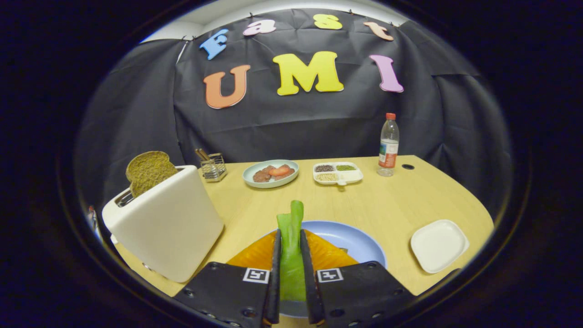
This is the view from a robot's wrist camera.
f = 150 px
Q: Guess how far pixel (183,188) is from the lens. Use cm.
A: 17.0
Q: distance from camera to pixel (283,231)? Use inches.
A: 5.4
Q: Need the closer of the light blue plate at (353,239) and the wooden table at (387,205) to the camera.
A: light blue plate
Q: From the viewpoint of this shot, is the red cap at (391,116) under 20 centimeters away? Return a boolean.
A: false
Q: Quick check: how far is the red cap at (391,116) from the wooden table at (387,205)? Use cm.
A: 31.6
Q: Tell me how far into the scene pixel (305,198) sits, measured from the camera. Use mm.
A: 389
